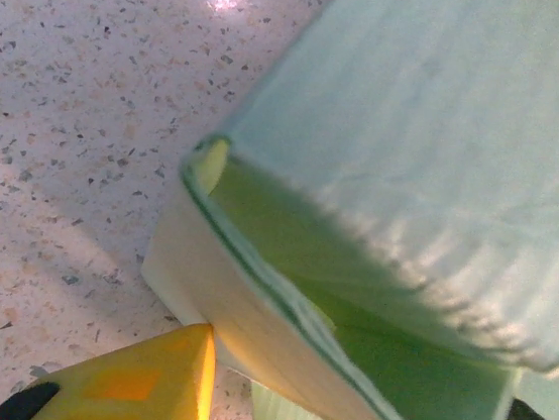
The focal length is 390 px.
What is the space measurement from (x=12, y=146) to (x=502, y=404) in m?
0.139

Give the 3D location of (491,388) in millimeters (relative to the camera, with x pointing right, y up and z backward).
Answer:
(34, -29, -65)

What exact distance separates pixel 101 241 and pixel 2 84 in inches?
2.35

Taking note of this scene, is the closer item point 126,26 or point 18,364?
point 18,364

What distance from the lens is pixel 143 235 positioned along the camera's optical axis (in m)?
0.127

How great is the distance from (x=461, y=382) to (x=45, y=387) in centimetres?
6.8

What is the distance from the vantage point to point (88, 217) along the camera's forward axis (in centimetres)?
12.2

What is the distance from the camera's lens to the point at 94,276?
0.119 meters

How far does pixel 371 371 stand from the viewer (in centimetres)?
7.2

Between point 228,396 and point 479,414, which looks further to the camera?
point 228,396

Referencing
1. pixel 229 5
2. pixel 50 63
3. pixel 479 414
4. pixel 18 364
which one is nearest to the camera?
pixel 479 414

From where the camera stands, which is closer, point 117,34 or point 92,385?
point 92,385

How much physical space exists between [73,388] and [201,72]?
118 mm

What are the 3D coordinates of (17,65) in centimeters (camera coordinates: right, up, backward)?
(-8.6, 4.7, -12.3)

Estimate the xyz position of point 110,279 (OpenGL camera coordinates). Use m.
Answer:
(-0.053, -0.022, -0.120)

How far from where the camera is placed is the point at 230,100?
15.0cm

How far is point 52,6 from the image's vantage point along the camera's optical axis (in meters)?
0.131

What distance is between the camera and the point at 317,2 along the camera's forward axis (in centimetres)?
17.7

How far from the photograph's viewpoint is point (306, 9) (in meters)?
0.174

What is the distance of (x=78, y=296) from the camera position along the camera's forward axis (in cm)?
11.6

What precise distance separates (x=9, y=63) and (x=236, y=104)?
77 mm

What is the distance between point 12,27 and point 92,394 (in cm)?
12.5

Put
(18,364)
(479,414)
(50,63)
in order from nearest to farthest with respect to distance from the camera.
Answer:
1. (479,414)
2. (18,364)
3. (50,63)
